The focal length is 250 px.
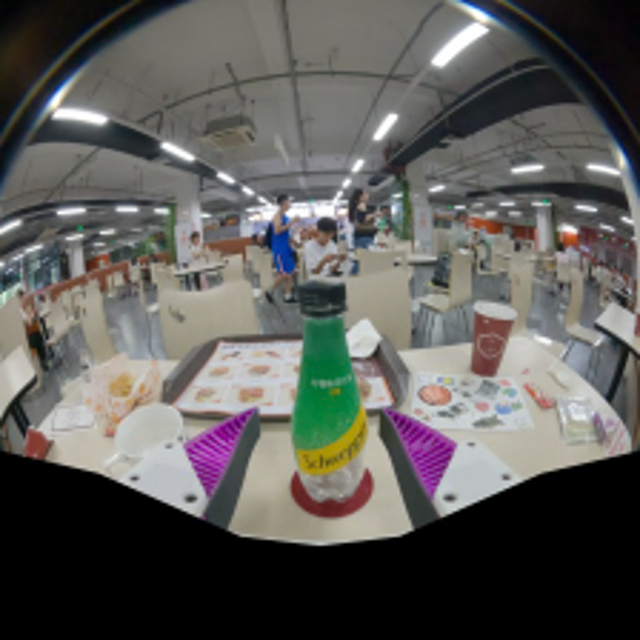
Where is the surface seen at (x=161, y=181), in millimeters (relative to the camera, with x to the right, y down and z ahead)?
(-4450, -3812, 5024)

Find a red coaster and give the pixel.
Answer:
(335, 510)

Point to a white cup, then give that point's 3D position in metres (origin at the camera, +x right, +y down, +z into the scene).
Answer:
(147,432), at (-0.231, 0.152, 0.242)

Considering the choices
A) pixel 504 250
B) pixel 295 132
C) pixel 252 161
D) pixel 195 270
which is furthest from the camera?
pixel 252 161

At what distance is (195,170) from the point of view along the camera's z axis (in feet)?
14.061

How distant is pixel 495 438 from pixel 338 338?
0.298 m

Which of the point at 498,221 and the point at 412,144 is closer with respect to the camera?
the point at 412,144

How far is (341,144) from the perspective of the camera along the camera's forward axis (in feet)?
16.231

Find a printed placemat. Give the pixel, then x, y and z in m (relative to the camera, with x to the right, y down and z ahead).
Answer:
(252, 375), at (-0.128, 0.106, 0.445)

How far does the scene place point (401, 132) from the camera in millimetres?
4157

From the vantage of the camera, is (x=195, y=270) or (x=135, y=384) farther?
(x=195, y=270)

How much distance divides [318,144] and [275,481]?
21.085ft

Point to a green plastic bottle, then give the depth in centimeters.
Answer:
(330, 401), 13.1 centimeters

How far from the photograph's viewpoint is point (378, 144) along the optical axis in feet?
16.254

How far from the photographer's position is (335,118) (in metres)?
3.706

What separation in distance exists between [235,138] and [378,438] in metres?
4.625

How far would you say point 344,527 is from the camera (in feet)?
0.569

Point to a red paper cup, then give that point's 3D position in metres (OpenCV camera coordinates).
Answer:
(492,338), at (0.300, 0.035, 0.361)

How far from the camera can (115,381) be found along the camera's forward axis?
1.094ft

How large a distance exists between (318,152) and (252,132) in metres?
2.780

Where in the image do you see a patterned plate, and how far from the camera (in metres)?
[467,401], 0.333 metres

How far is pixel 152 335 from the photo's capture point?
2794 mm

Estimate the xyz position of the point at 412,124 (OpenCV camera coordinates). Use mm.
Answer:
(1881, -4006, 3664)
